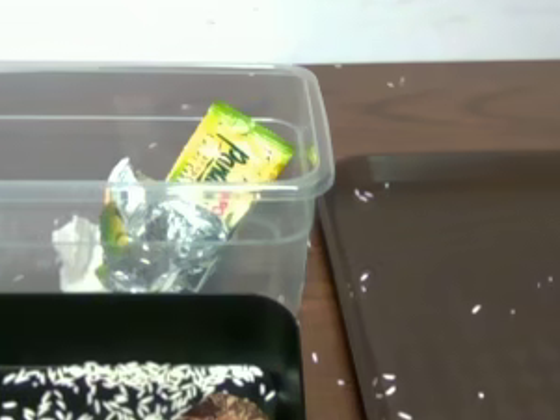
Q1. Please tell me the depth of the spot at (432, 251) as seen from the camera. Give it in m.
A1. Looks like 0.371 m.

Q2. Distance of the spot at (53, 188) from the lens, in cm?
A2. Close to 24.7 cm.

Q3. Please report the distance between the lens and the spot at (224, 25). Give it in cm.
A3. About 58.3 cm.

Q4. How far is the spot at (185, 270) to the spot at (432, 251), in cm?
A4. approx 16.6 cm

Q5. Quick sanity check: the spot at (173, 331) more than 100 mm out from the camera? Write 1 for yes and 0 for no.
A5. 1

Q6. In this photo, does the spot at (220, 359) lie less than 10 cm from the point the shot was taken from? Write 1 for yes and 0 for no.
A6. 0

